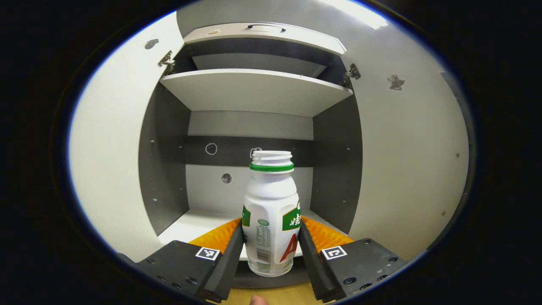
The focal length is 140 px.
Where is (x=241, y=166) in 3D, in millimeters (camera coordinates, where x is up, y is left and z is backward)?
(-46, 100, -461)

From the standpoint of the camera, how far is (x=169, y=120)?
29.8cm

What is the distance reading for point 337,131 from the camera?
361 mm

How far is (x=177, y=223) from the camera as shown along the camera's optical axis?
1.002 ft

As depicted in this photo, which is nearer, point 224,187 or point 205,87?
point 205,87

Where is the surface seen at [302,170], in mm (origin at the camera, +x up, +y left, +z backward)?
(-69, -125, -502)

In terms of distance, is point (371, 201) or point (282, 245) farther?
point (371, 201)

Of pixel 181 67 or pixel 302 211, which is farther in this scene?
pixel 302 211

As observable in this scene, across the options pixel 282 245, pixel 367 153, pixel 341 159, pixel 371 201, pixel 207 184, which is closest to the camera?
pixel 282 245

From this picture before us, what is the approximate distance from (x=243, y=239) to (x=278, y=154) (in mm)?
108

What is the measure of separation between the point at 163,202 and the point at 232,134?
1.115 feet

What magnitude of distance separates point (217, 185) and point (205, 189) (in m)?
0.055

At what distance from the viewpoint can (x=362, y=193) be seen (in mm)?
239

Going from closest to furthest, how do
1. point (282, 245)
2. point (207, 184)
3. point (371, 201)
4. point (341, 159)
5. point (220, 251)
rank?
point (220, 251), point (282, 245), point (371, 201), point (341, 159), point (207, 184)

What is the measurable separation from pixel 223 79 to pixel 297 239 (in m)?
0.356

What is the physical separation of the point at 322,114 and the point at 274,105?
18.0 cm

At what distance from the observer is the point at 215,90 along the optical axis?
1.005ft

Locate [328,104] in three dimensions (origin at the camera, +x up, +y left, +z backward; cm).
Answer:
(18.3, -18.8, -37.9)

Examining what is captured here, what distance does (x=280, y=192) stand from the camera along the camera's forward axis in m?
0.102

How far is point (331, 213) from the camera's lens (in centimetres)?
35.6

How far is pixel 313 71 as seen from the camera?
0.402 meters

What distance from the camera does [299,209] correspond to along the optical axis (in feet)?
0.365

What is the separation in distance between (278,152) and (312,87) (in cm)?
28.2
